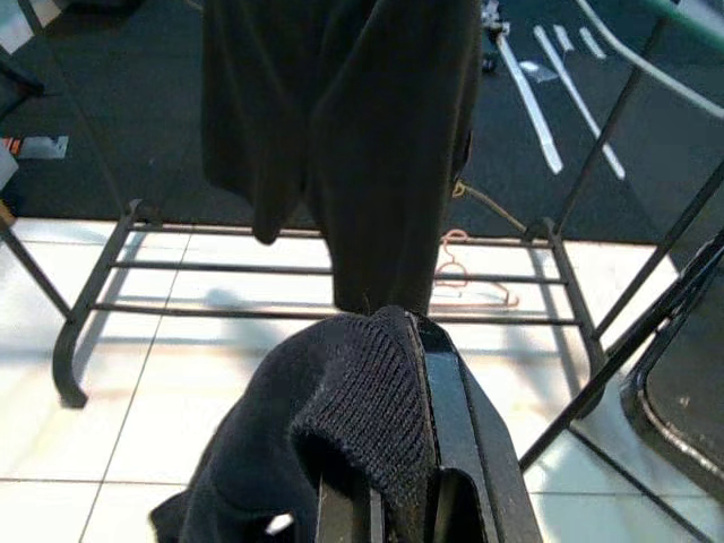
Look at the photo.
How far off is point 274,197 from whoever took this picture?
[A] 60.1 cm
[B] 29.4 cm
A
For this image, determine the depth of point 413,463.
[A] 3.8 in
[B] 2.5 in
B
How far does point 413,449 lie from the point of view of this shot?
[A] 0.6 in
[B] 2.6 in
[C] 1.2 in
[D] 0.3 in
B
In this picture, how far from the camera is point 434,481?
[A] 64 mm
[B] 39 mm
A
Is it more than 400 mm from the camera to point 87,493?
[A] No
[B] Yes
B
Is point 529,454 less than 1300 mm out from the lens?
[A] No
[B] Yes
B
